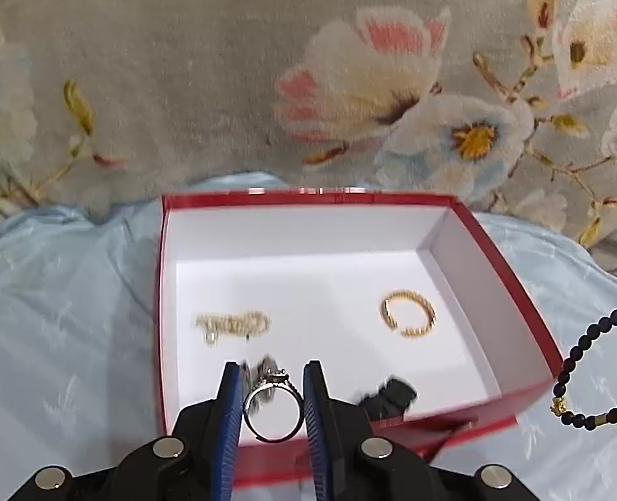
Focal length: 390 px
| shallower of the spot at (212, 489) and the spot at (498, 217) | the spot at (212, 489) |
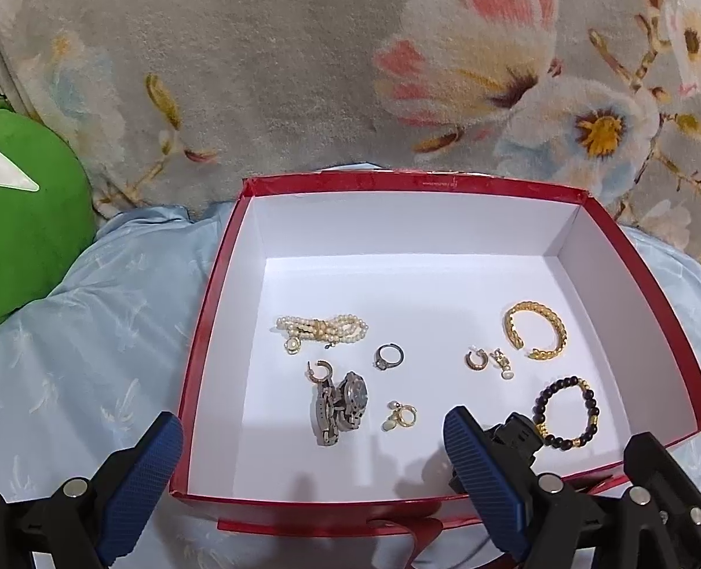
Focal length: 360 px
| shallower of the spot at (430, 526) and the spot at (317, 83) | the spot at (430, 526) |
